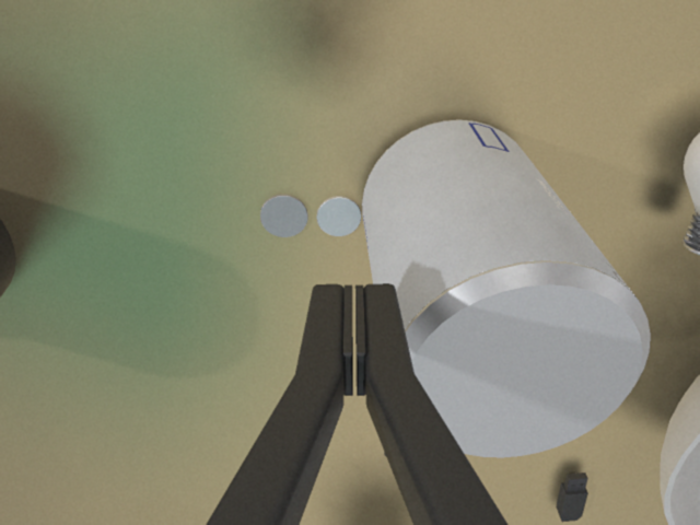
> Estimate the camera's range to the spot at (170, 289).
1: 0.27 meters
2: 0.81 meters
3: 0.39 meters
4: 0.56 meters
1
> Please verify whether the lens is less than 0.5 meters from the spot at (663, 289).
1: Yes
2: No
1
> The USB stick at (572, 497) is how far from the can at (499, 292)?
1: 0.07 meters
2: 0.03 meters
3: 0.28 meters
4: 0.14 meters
3
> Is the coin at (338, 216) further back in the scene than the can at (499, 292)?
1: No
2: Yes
2
